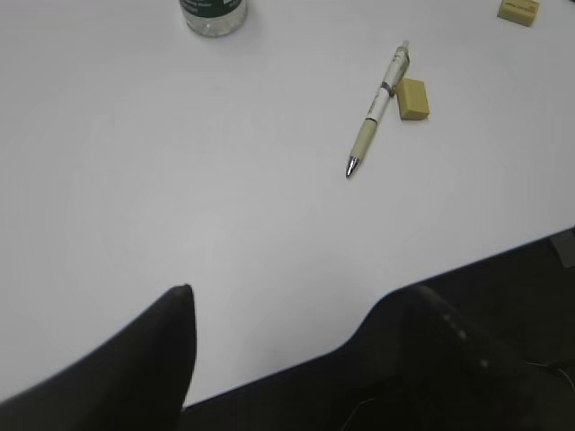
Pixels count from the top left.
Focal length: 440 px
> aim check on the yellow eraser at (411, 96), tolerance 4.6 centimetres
No
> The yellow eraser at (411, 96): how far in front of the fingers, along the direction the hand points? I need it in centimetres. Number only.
27.5
